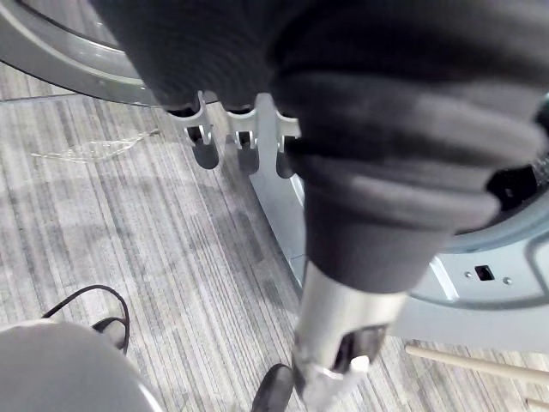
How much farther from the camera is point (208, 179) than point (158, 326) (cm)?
~12.3 cm
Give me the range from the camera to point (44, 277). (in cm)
~46.1 cm
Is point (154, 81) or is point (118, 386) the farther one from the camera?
Point (118, 386)
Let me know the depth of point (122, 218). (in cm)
~53.6 cm
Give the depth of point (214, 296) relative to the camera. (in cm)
~56.7 cm
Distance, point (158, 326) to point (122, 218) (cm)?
~23.2 cm
